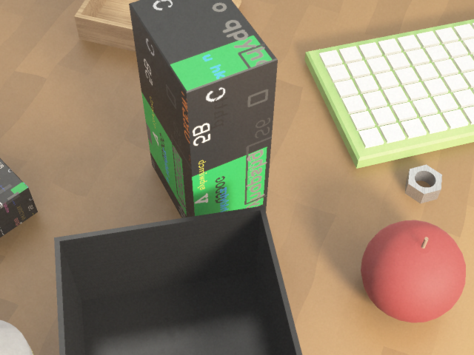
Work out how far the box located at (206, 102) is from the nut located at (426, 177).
approx. 23.4 cm
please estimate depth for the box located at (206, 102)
approx. 42.0 cm
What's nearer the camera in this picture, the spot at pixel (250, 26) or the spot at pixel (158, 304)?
the spot at pixel (250, 26)
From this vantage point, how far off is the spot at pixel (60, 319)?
approx. 41.2 cm
